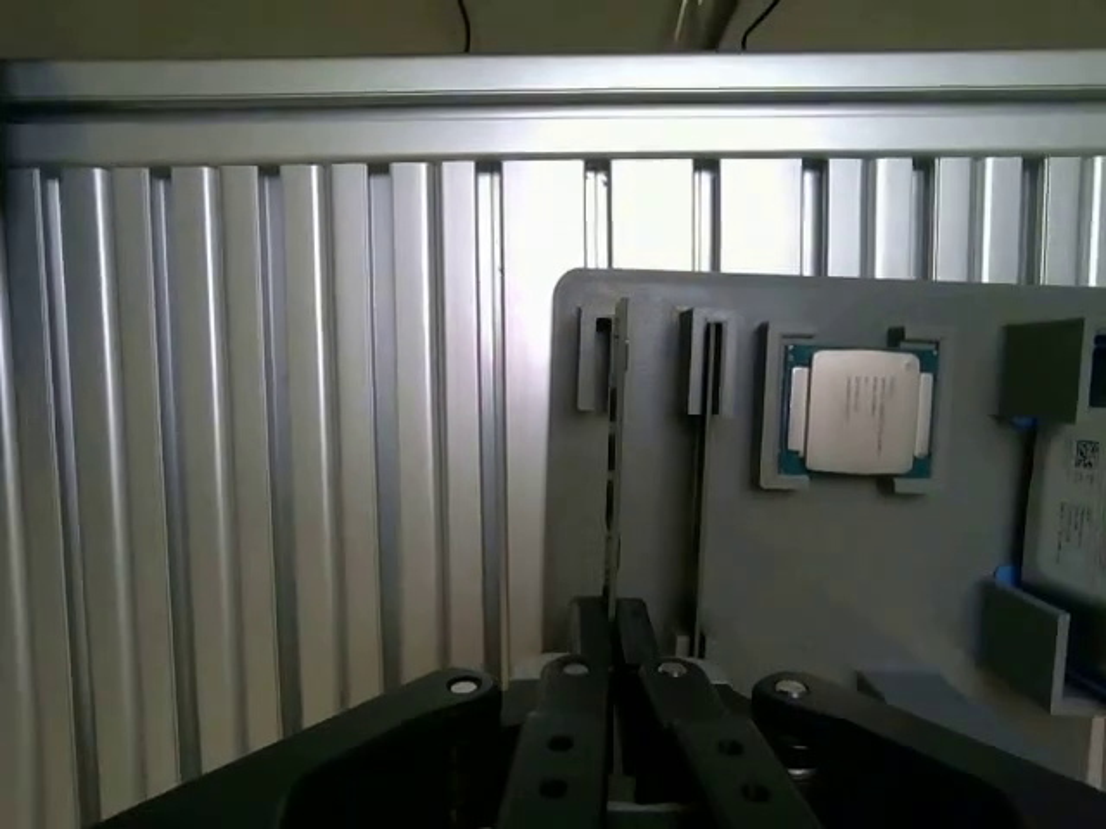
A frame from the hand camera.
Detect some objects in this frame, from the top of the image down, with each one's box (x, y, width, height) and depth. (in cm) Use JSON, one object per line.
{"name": "gray plastic tray", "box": [544, 271, 562, 416], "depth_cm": 24.6}
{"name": "silver computer processor", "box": [804, 349, 117, 126], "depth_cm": 22.9}

